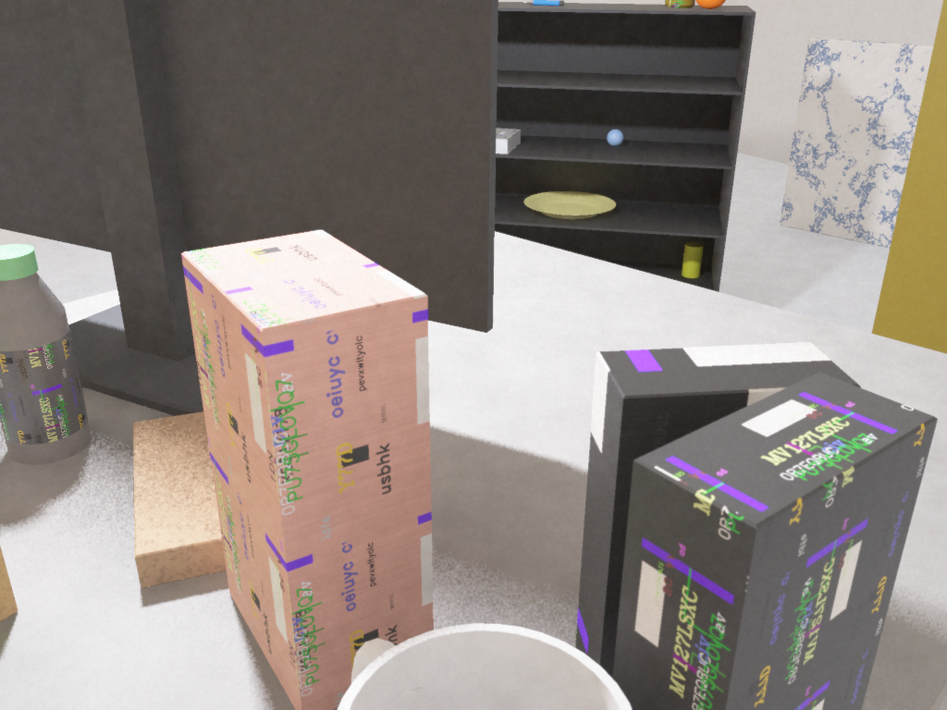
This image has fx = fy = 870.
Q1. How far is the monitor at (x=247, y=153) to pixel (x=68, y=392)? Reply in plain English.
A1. 20 centimeters or so.

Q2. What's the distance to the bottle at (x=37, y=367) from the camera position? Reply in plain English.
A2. That's 53 centimeters.

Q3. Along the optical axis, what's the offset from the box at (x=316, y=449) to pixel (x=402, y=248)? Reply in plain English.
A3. It's 24 centimeters deeper.

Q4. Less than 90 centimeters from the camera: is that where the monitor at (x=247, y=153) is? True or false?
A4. True

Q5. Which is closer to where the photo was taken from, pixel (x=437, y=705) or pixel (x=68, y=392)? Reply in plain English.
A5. It's pixel (x=437, y=705).

